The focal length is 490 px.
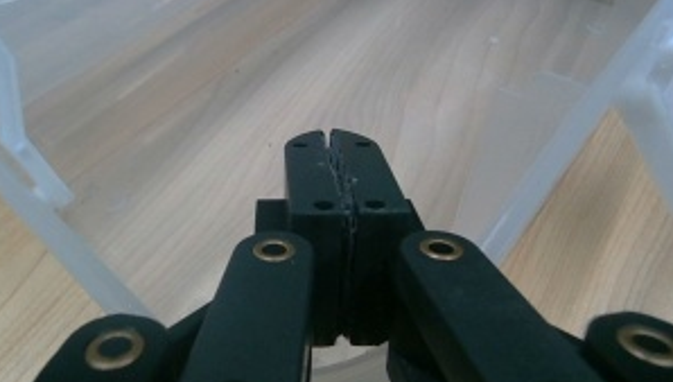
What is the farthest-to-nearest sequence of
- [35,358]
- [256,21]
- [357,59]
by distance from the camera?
[256,21]
[357,59]
[35,358]

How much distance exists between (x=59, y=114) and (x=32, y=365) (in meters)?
0.141

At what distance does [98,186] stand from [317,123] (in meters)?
0.111

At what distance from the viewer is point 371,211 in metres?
0.085

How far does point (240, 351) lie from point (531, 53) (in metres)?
0.269

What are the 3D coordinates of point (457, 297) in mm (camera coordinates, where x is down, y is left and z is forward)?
(14, -16, 67)

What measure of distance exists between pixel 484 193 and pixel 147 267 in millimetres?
148

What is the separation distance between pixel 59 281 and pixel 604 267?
0.217 metres

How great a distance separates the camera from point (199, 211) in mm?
215

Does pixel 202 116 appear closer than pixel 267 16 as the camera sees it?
Yes

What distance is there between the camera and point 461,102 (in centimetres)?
25.6

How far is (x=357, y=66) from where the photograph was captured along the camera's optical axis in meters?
0.274

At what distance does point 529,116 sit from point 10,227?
0.252 m

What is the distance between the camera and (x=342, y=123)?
0.811 feet

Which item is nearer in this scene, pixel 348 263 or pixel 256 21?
pixel 348 263

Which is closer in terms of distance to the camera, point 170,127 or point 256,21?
point 170,127

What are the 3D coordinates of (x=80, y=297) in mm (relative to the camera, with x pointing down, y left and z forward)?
(43, 104, 190)

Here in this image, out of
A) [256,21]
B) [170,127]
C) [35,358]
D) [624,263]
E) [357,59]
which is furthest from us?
[256,21]

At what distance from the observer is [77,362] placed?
5.5 cm

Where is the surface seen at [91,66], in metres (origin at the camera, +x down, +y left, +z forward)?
(-0.075, 0.147, 0.280)

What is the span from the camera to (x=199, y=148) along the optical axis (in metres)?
0.239

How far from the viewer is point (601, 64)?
0.272 metres

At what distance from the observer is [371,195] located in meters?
0.091
